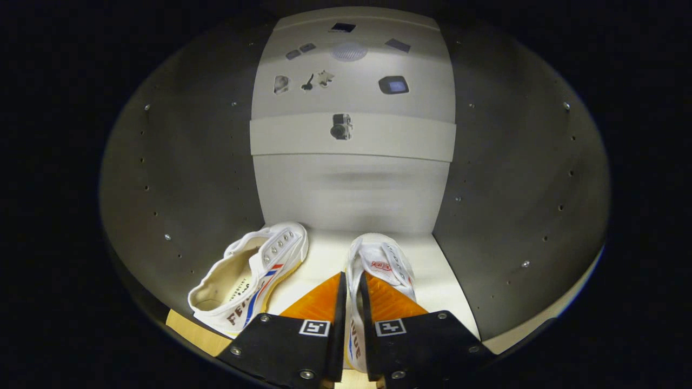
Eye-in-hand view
measured distance the surface at (324, 261) to the surface at (383, 120) = 26.2 centimeters
Distance (the surface at (416, 115), the surface at (235, 192)) = 31.6 centimeters
distance from the surface at (347, 135) to the surface at (425, 115) = 13.1 centimeters
depth of the surface at (417, 234) = 32.2 centimeters
the surface at (347, 135) depth = 25.6 centimeters
lens-to-surface at (324, 261) distance = 25.1 centimeters
measured depth of the surface at (425, 115) = 23.1 centimeters
measured depth of the surface at (235, 192) = 23.8 centimeters
